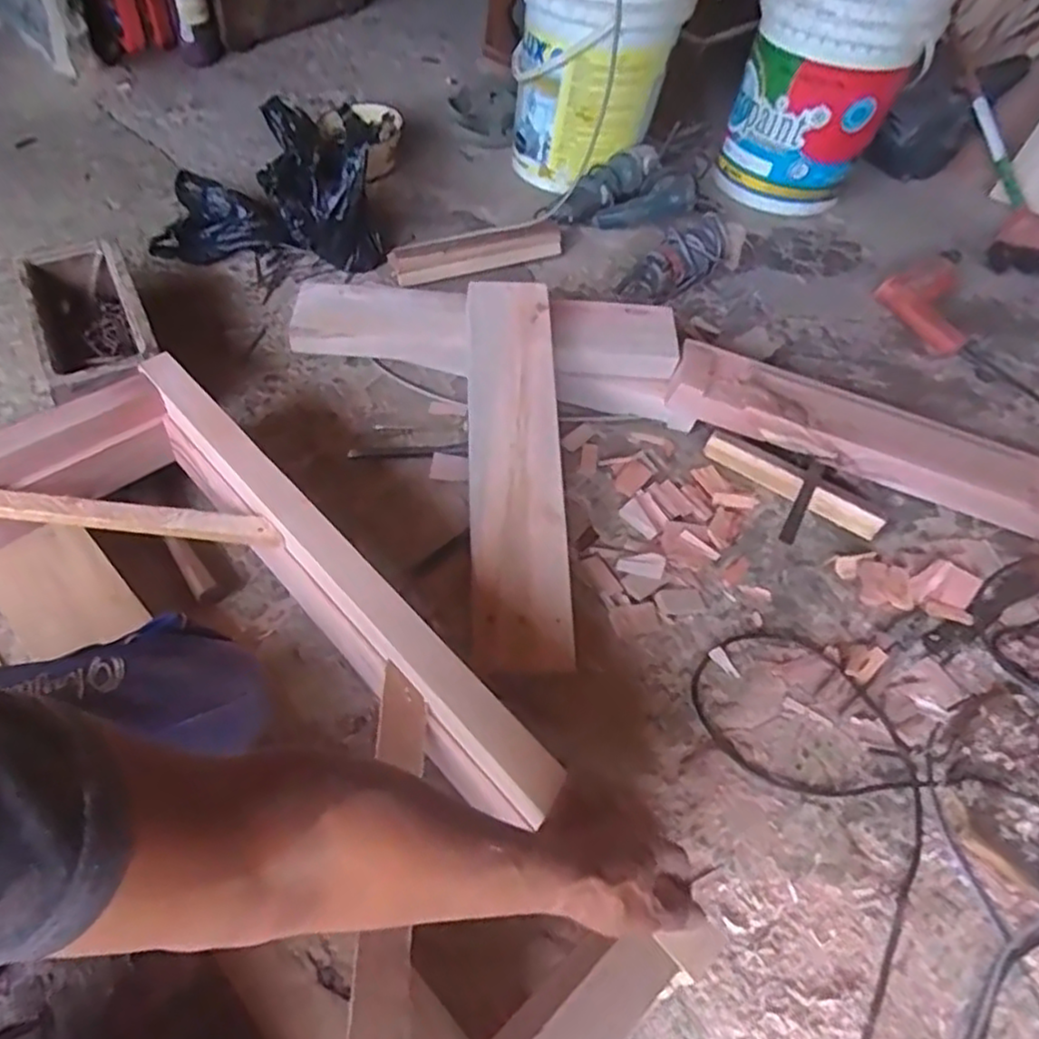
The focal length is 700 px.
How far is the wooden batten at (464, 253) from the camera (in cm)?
127.5
